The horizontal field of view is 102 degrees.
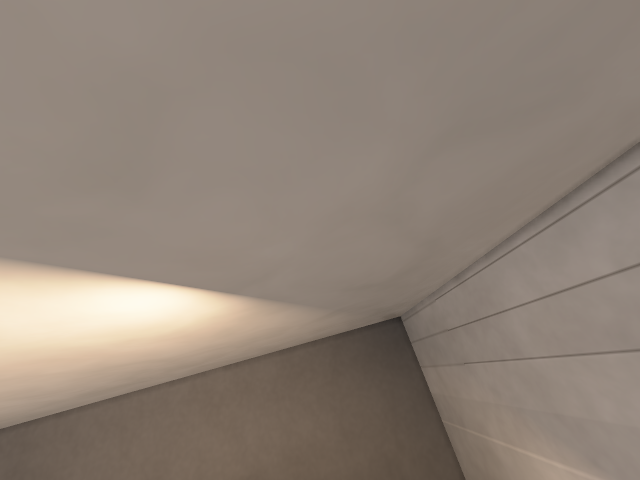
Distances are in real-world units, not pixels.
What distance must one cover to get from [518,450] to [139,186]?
190.1 centimetres

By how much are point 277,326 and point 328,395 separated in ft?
3.853

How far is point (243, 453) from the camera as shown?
1986 millimetres

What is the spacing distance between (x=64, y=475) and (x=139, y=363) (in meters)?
1.636

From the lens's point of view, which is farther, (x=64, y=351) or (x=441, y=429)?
(x=441, y=429)

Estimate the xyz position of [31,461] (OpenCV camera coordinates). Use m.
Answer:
(-2.197, 1.687, 1.966)

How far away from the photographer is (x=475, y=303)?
134.1 centimetres

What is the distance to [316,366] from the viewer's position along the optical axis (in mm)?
2262

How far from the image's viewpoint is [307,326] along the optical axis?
5.359 feet

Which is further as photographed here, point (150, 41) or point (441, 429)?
point (441, 429)

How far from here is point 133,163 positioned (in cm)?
31.7

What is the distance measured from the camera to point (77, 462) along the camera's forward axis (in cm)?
196.3

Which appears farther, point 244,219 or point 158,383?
point 158,383

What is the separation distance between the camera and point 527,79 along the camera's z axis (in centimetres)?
36.3

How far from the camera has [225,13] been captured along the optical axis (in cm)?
21.7

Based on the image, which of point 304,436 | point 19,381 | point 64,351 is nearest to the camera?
point 64,351

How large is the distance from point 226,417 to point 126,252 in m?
2.191

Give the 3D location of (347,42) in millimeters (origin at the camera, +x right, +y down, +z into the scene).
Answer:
(28, -200, 261)

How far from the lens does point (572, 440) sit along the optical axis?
974 mm

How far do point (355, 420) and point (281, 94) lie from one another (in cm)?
243.7

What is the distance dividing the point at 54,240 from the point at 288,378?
2.182 m

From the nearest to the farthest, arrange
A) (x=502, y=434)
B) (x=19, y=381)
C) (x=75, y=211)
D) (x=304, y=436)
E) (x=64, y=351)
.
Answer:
1. (x=75, y=211)
2. (x=64, y=351)
3. (x=19, y=381)
4. (x=502, y=434)
5. (x=304, y=436)

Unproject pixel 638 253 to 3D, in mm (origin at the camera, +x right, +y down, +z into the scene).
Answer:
(820, 35, 664)
